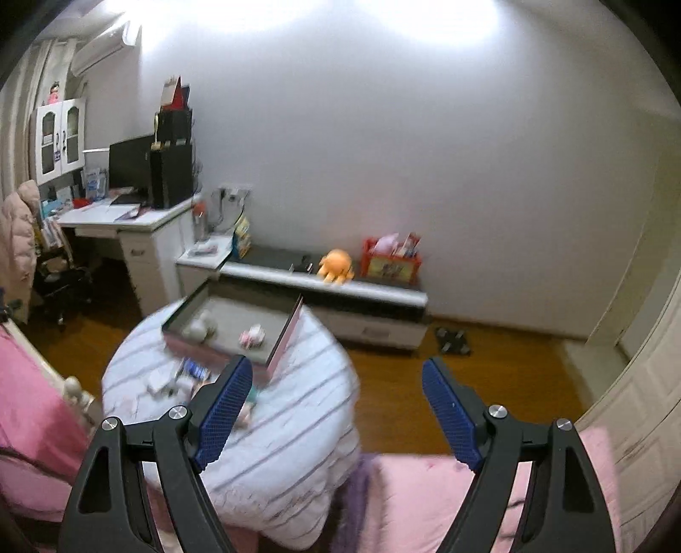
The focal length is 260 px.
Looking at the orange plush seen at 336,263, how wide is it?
17.5cm
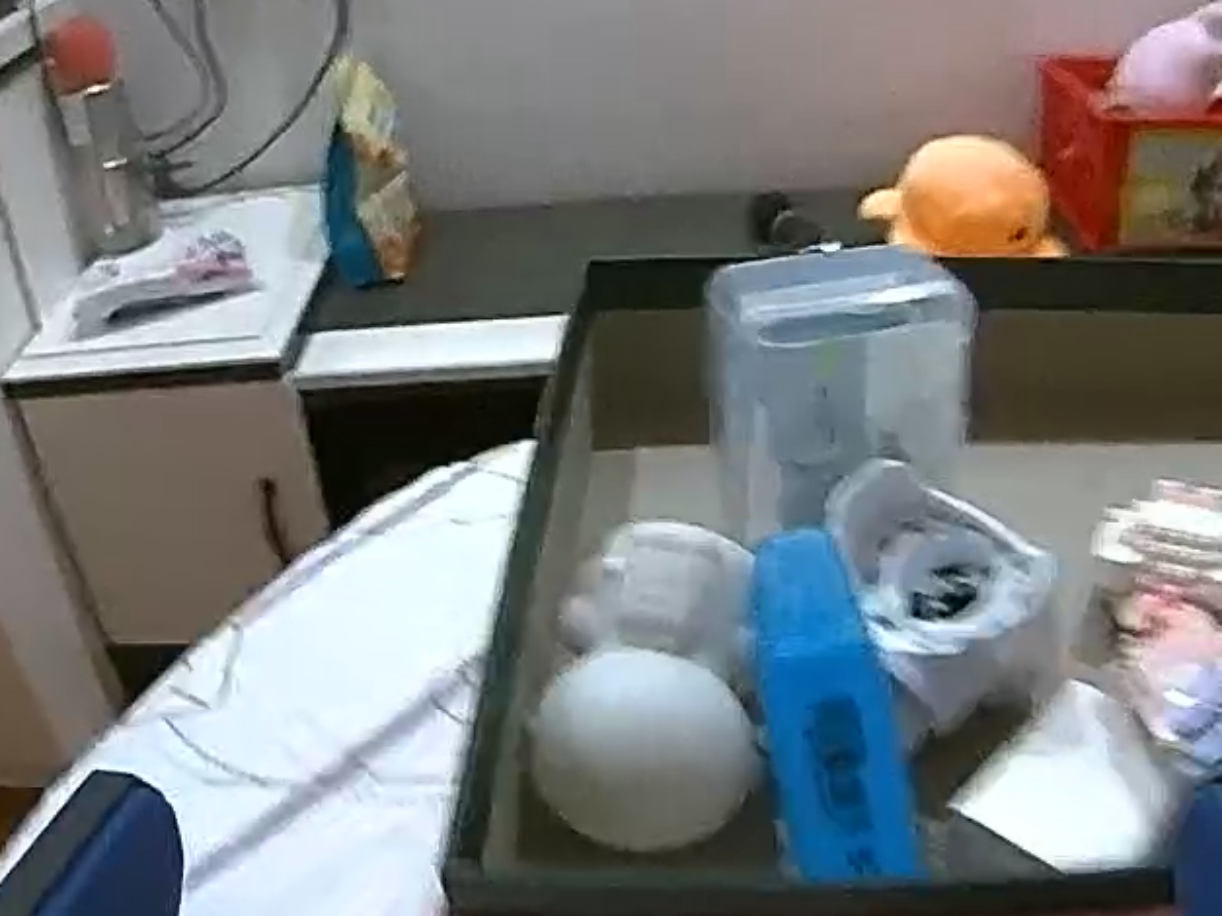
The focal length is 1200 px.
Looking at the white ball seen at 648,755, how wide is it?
4.7cm
